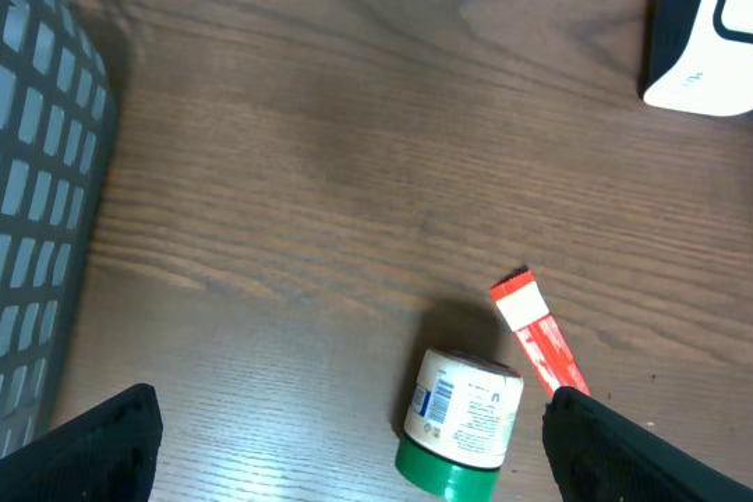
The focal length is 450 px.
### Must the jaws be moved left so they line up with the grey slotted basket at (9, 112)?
yes

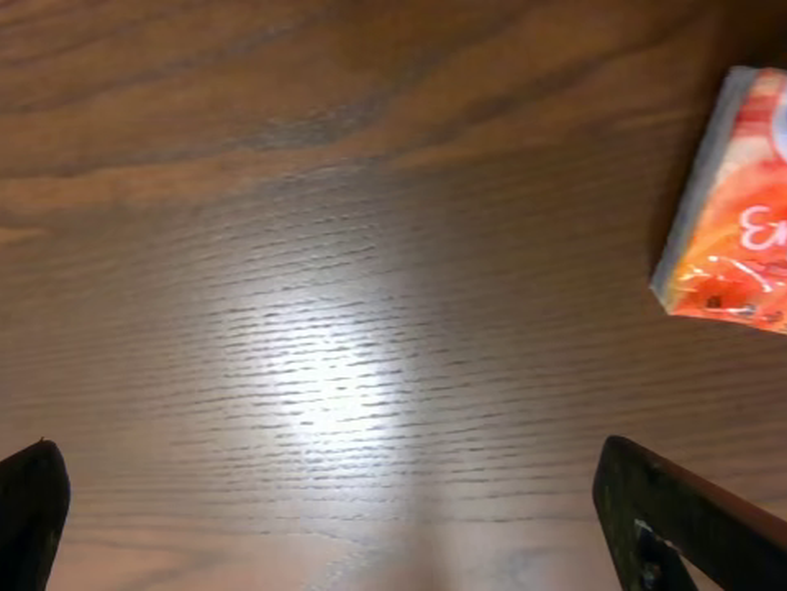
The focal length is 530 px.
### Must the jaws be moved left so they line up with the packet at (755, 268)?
no

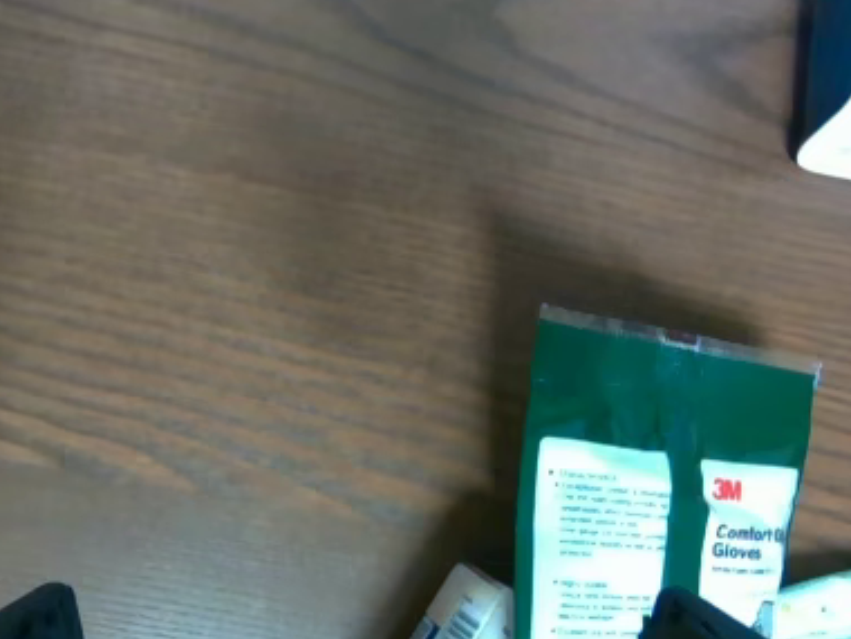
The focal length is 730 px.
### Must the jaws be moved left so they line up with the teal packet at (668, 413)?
no

